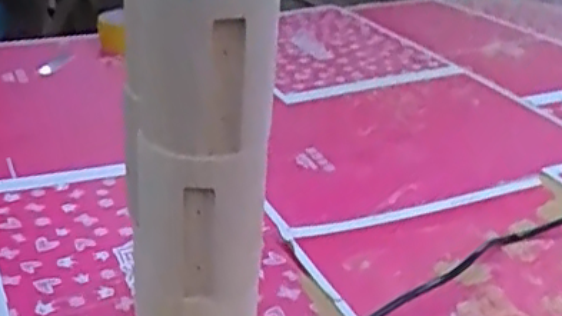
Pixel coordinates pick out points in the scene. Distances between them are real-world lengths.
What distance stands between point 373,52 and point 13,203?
2.325ft

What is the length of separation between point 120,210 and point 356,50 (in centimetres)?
65.2

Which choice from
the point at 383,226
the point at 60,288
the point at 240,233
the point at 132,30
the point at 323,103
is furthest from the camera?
the point at 323,103

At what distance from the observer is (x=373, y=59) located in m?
1.289

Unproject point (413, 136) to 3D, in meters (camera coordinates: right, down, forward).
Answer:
(0.170, -0.027, 1.040)

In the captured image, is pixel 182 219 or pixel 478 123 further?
pixel 478 123

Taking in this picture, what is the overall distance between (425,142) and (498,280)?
1.101 ft

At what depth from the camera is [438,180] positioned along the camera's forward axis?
93.1 centimetres

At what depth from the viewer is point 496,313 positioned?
676 millimetres

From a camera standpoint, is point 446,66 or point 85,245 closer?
point 85,245

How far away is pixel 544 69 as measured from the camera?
1.253 m

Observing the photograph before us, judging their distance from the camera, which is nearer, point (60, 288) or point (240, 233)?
point (240, 233)

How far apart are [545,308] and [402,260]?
0.425 feet

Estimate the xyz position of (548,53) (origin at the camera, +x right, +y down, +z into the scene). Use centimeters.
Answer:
(42.6, -16.6, 131.1)

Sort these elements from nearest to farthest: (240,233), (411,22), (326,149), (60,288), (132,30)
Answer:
(240,233)
(132,30)
(60,288)
(326,149)
(411,22)

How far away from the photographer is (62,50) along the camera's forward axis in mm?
1256

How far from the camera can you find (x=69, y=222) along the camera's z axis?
78.0 centimetres

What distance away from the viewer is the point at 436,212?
834mm

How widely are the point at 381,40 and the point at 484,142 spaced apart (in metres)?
0.415

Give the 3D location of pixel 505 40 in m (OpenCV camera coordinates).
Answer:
(0.380, -0.199, 1.391)

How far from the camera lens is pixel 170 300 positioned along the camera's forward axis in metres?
0.512

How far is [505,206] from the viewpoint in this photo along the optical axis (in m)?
0.853

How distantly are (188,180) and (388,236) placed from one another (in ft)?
1.175
